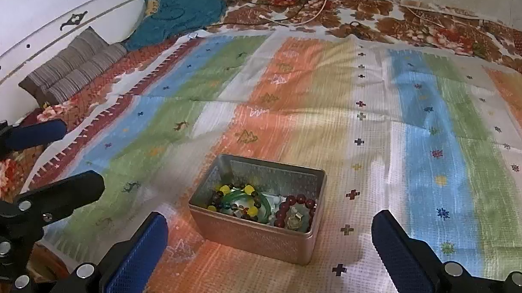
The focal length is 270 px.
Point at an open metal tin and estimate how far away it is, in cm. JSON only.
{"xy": [249, 233], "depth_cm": 26.6}
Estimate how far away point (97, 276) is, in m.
0.063
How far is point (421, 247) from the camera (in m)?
0.081
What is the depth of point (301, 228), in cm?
31.3
